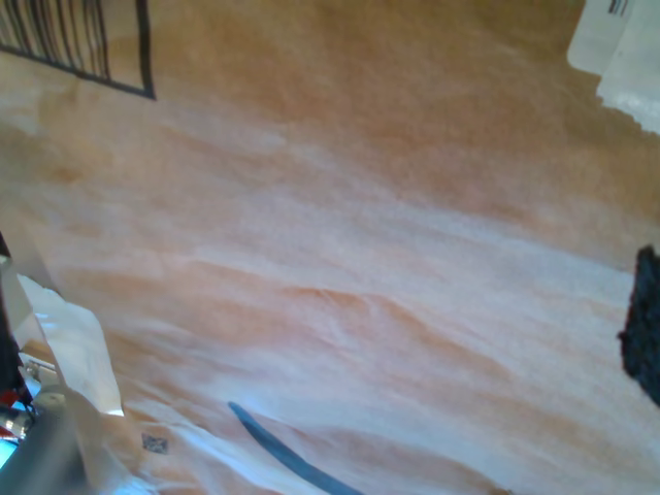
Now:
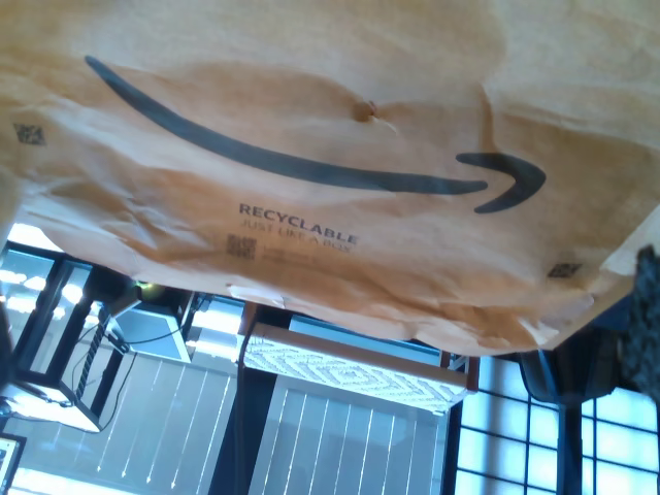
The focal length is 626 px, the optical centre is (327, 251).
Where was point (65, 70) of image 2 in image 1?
[207, 407]
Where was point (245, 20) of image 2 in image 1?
[394, 411]
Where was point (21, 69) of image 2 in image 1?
[165, 399]
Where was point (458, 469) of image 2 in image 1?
out of view
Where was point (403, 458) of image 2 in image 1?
out of view
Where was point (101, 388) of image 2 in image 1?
out of view
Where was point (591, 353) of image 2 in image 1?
out of view
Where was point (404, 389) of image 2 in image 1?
out of view
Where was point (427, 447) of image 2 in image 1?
out of view
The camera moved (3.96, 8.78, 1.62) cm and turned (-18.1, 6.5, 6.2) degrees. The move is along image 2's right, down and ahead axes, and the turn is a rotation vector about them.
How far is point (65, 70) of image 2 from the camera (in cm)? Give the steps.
In image 1: (207, 407)
Lens distortion: small
Without the rotation = (207, 407) rotated by (18.1, -6.5, -6.2) degrees = (143, 223)
Shift in y = 223 - 70 = 153 px
Pixels from centre = 223 - 251 = -28 px
Depth = (focal length * move down - pixels from centre * move ahead) / shift = (626 * 8.78 - (-28) * 1.62) / 153 = (5496.28 - (-45.36)) / 153 = 5541.64 / 153 = 36.2 cm
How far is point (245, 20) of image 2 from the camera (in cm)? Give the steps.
In image 1: (394, 411)
Lens distortion: small
Without the rotation = (394, 411) rotated by (18.1, -6.5, -6.2) degrees = (327, 206)
Shift in y = 206 - 20 = 186 px
Pixels from centre = 206 - 251 = -45 px
Depth = (focal length * move down - pixels from centre * move ahead) / shift = (626 * 8.78 - (-45) * 1.62) / 186 = (5496.28 - (-72.9)) / 186 = 5569.18 / 186 = 29.9 cm
